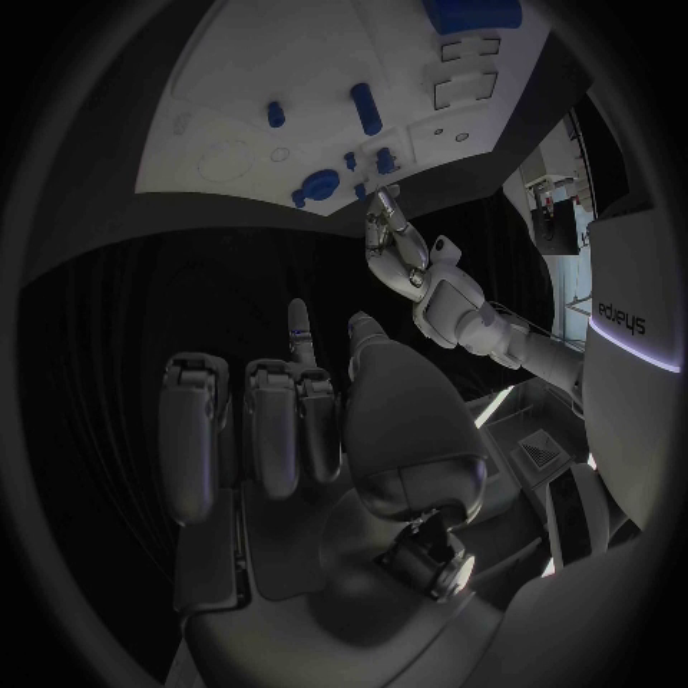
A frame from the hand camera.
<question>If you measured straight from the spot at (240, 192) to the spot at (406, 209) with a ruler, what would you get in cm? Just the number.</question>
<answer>55</answer>
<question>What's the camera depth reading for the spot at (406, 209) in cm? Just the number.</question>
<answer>58</answer>
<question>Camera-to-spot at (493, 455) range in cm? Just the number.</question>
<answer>182</answer>
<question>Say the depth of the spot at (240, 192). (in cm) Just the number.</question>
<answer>22</answer>
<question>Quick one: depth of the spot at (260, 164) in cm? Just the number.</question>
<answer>18</answer>
